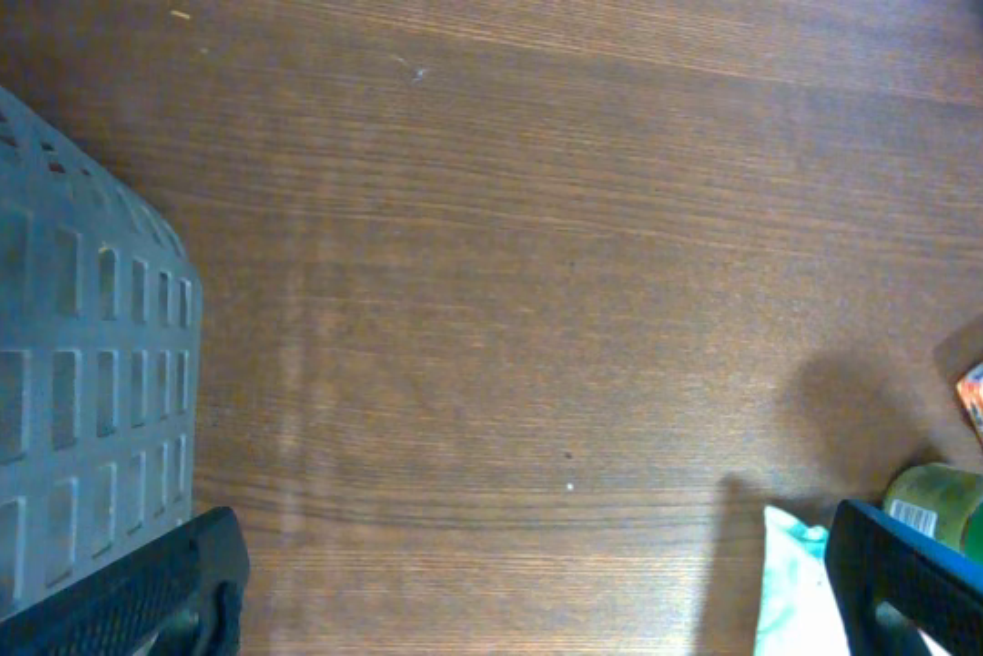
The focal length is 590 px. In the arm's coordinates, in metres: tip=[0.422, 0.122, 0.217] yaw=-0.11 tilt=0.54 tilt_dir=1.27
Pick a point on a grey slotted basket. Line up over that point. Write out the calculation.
Grey slotted basket: pixel (66, 365)
Going straight down, the gripper lands at: (489, 421)
Offset right in the image: about -0.133 m
Offset up in the image: about 0.027 m
Image right, in the arm's axes = (cos(yaw), sin(yaw)) = (cos(-0.11), sin(-0.11)) = (0.994, -0.110)
Image up, in the arm's axes = (-sin(yaw), cos(yaw)) = (0.110, 0.994)
Move = offset right * image right + offset up * image up = -0.133 * (0.994, -0.110) + 0.027 * (0.110, 0.994) = (-0.129, 0.041) m
Goal = tip + move = (0.422, 0.122) + (-0.129, 0.041) = (0.293, 0.163) m
Length of the move = sqrt((-0.129)^2 + 0.041^2) = 0.135 m
Already lined up (within 0.02 m)? 0.135 >= 0.02, so no
